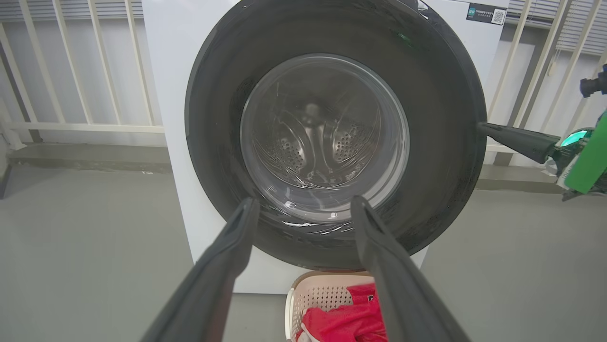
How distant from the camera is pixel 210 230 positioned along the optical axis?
560 millimetres

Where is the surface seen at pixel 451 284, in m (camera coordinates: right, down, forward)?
(0.491, 0.331, 0.759)

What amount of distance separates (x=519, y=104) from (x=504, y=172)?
1.482 ft

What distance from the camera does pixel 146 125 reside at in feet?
4.668

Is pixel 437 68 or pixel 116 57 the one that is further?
pixel 116 57

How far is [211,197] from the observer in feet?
1.591

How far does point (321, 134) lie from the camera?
1.647ft

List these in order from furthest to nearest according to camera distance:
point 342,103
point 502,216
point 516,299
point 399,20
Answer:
point 502,216 > point 516,299 > point 342,103 > point 399,20

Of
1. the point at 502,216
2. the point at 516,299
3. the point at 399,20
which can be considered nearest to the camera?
the point at 399,20

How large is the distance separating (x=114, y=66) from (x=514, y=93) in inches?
96.55

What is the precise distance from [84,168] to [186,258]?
119.5 cm

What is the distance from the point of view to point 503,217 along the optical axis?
1.143m

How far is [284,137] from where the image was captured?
50.5 centimetres

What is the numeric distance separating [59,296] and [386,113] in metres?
1.021

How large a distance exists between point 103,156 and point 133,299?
3.869 ft

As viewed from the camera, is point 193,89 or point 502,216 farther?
point 502,216

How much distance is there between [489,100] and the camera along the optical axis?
4.326 feet

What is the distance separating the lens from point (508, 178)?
141.7 cm

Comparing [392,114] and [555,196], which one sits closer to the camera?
[392,114]

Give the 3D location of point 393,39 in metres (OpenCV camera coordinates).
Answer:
(0.138, -0.228, 0.351)

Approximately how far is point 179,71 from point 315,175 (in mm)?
339

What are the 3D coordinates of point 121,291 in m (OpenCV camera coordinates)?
(-0.551, 0.319, 0.669)

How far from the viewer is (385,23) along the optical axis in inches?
13.37
